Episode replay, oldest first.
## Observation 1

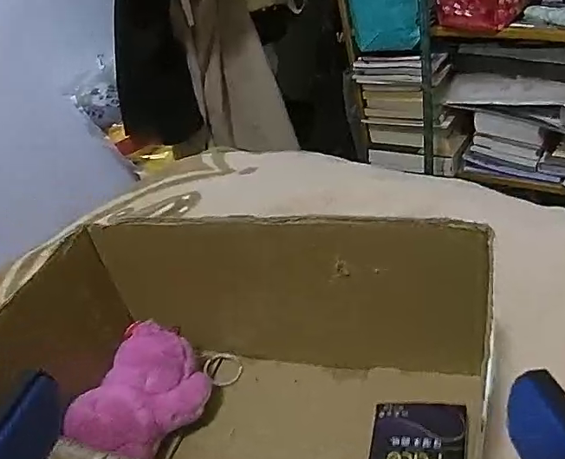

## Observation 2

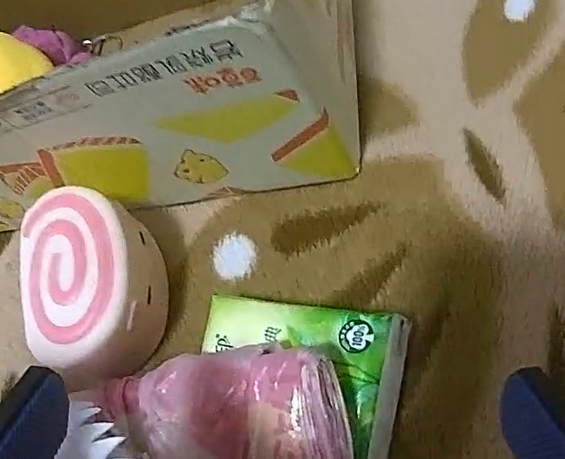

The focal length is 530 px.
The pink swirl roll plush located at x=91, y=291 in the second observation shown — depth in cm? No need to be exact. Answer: 20
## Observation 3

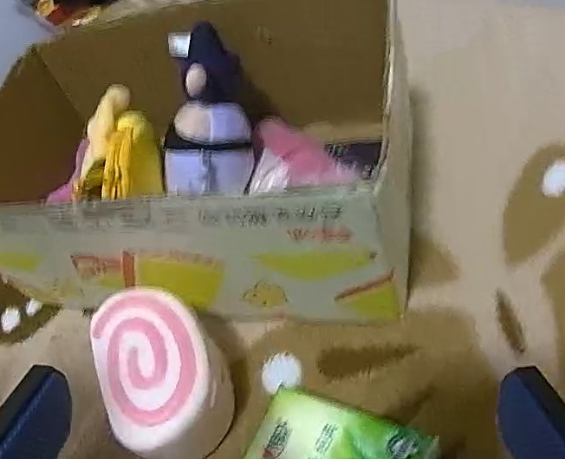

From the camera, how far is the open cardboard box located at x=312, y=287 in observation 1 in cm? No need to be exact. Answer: 29
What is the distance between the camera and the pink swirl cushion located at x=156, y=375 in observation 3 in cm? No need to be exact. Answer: 22
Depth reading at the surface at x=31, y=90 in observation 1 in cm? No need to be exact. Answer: 119
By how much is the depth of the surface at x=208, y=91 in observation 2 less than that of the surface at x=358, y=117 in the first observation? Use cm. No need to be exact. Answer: 102
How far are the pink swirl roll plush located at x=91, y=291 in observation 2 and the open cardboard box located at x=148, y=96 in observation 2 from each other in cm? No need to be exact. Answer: 8
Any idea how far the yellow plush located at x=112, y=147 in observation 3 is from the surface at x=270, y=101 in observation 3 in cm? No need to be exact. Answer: 12
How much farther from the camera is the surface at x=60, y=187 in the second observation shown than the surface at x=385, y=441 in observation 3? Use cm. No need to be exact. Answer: 5
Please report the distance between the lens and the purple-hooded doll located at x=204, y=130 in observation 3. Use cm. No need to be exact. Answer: 28
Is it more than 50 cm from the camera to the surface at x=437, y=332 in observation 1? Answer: no
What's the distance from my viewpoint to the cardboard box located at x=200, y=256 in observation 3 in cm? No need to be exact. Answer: 23
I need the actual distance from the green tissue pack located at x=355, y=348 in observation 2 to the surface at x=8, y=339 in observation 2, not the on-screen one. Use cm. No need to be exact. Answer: 21
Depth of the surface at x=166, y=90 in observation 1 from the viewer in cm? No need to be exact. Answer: 116
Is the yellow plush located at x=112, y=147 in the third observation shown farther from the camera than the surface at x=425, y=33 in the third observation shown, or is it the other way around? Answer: surface at x=425, y=33 in the third observation shown
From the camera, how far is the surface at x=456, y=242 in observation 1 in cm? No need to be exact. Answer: 24
